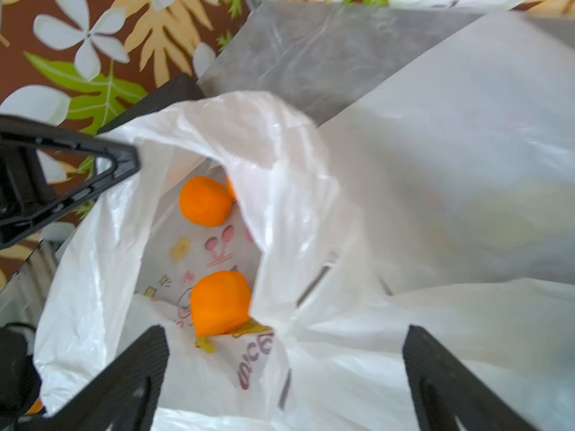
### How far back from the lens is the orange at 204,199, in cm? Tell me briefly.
Maybe 37.5 centimetres.

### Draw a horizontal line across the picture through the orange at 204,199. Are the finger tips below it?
Yes.

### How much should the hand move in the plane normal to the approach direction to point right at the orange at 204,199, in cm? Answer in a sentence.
Go 11.0 centimetres to the left and 9.6 centimetres down.

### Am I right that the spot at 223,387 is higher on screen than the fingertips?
No.

